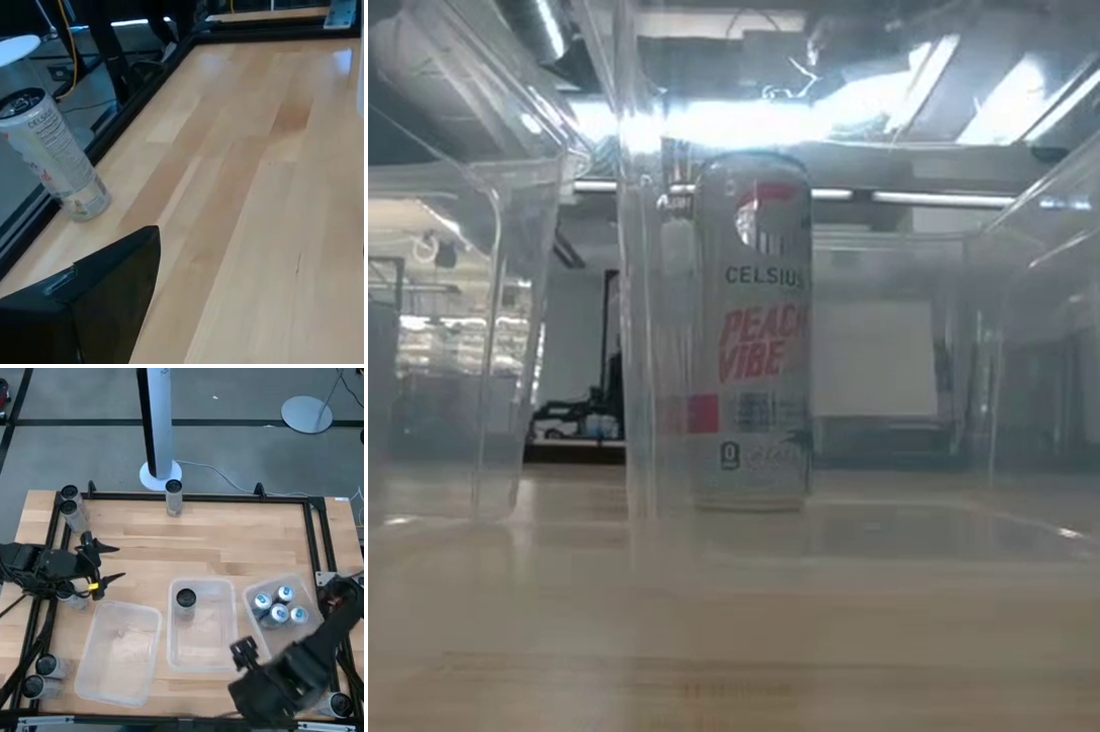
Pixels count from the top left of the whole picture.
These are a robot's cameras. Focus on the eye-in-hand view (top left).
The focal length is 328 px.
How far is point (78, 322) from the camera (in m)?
0.06
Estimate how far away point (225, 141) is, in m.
0.47
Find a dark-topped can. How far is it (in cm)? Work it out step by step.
Position in the image: (47, 152)
Edges: (9, 95), (103, 208)
Apparent size = sqrt((103 - 9)^2 + (208 - 95)^2) = 147 px
Physical size: about 15.9 cm
Depth = focal length * physical size / apparent size = 328 * 15.9 / 147 = 35.5 cm
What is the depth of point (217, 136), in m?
0.48
